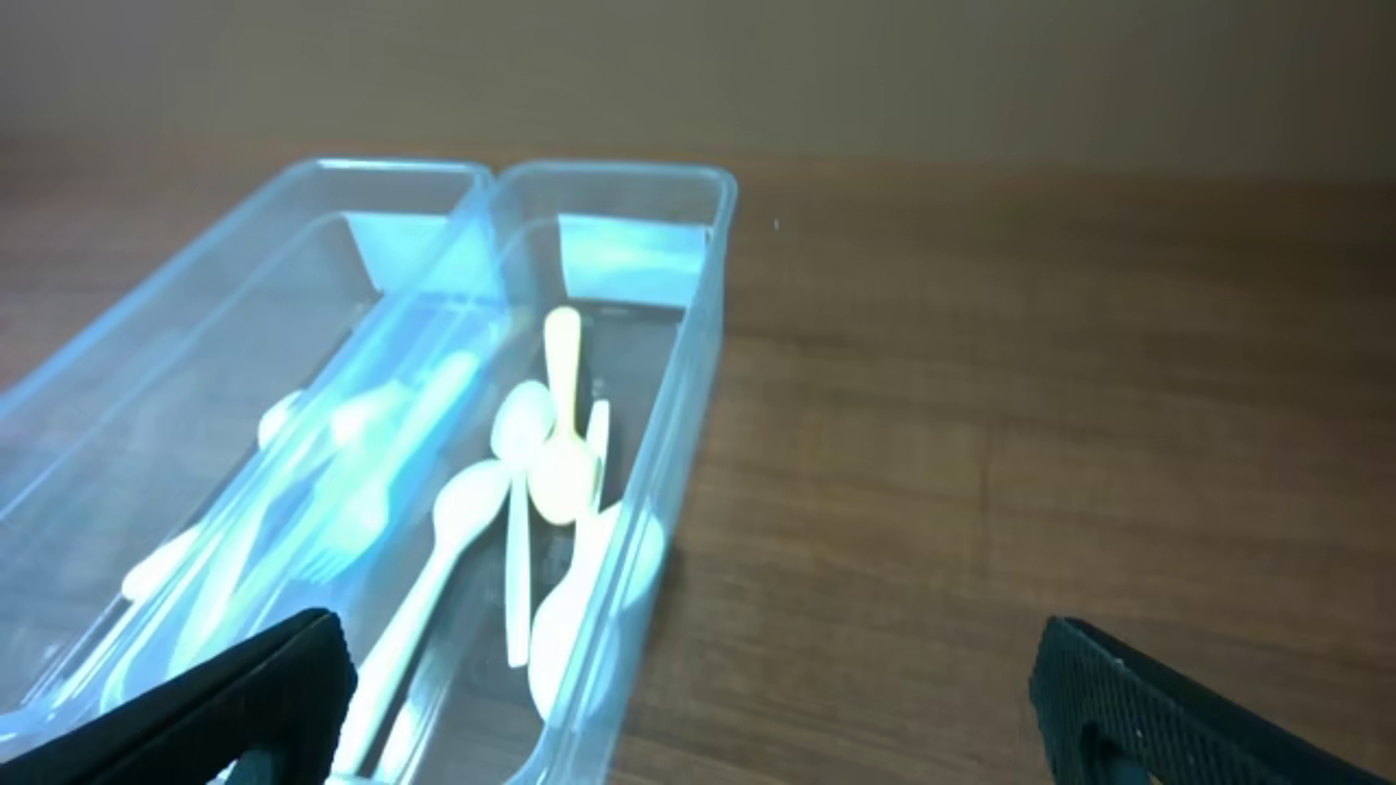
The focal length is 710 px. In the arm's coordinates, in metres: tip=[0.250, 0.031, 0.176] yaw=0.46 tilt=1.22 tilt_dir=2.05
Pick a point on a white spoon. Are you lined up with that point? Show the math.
White spoon: at (526, 415)
Where the gripper would land if lowered straight down: below the image
Offset right in the image ≈ -0.098 m
Offset up in the image ≈ 0.217 m
Image right, in the arm's axes = (cos(yaw), sin(yaw)) = (cos(0.46), sin(0.46)) = (0.896, 0.444)
Image up, in the arm's axes = (-sin(yaw), cos(yaw)) = (-0.444, 0.896)
Move = offset right × image right + offset up × image up = -0.098 × (0.896, 0.444) + 0.217 × (-0.444, 0.896) = (-0.184, 0.151) m
Target = tip + move = (0.250, 0.031) + (-0.184, 0.151) = (0.066, 0.182) m
Length of the move = √((-0.184)² + 0.151²) = 0.238 m
Lined up (within 0.02 m)? 0.238 ≥ 0.02, so no
